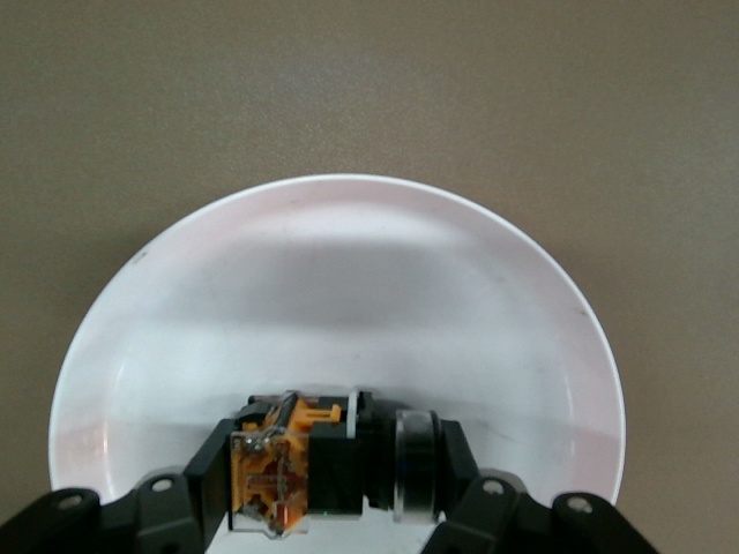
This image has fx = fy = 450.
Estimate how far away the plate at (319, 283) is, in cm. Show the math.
Physical size ≈ 16.2 cm
Opposite edges: (74, 337), (605, 339)
Apparent size = √((605 - 74)² + (339 - 337)²) = 531 px
Depth = focal length · physical size / apparent size = 450 · 16.2 / 531 = 13.7 cm
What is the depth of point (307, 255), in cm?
14.8
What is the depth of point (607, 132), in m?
0.15
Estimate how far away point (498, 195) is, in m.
0.15
